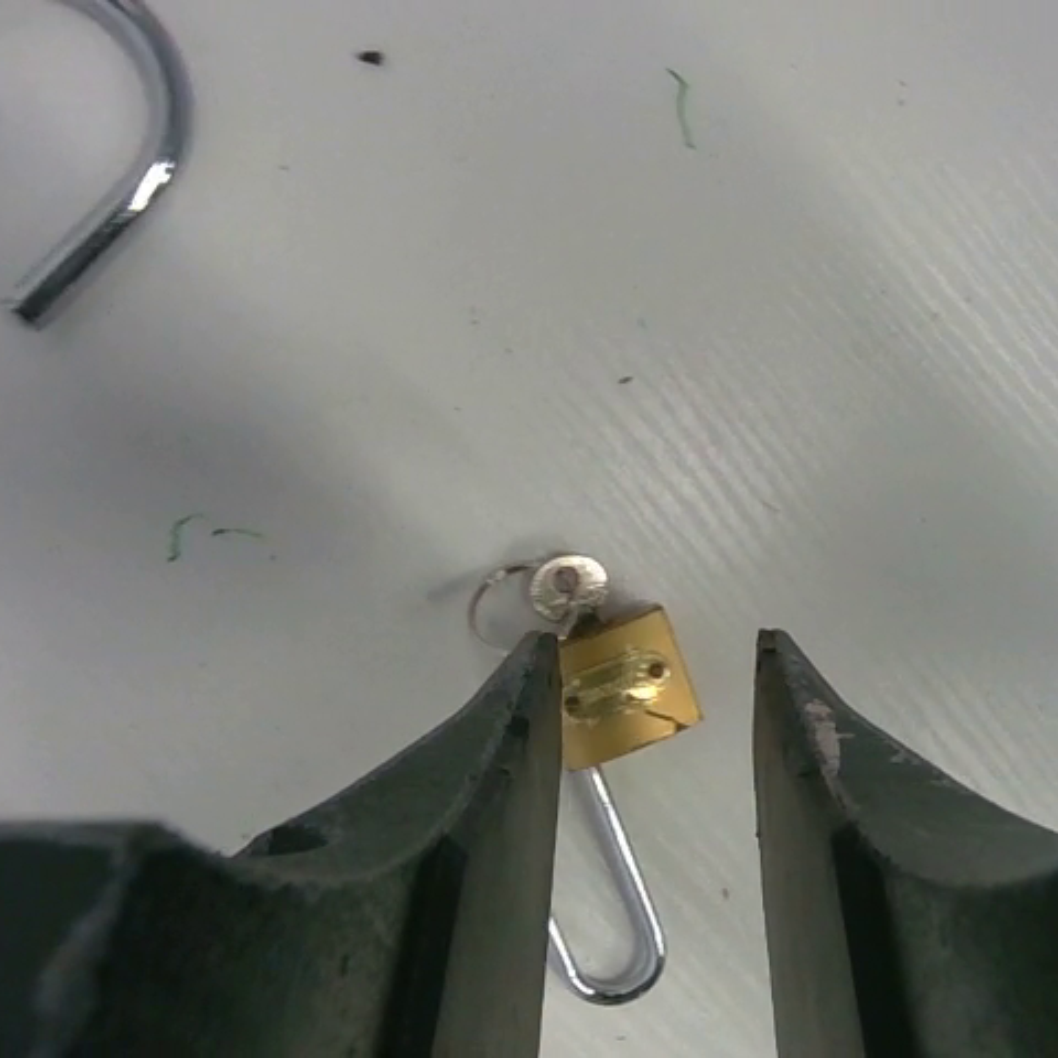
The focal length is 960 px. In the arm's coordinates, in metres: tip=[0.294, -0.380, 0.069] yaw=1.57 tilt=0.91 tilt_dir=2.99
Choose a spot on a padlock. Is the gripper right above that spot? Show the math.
Padlock: at (627, 695)
Where the gripper would land: (617, 625)
Offset right in the picture ≈ 0.001 m
Offset up in the picture ≈ -0.014 m
Picture right, in the arm's axes = (cos(yaw), sin(yaw)) = (cos(1.57), sin(1.57)) = (0.001, 1.000)
Picture up, in the arm's axes = (-sin(yaw), cos(yaw)) = (-1.000, 0.001)
Move = offset right × picture right + offset up × picture up = 0.001 × (0.001, 1.000) + (-0.014) × (-1.000, 0.001) = (0.014, 0.001) m
Goal = tip + move = (0.294, -0.380) + (0.014, 0.001) = (0.308, -0.379) m
Distance to move = √(0.014² + 0.001²) = 0.014 m
Lined up (within 0.02 m)? 0.014 < 0.02, so yes
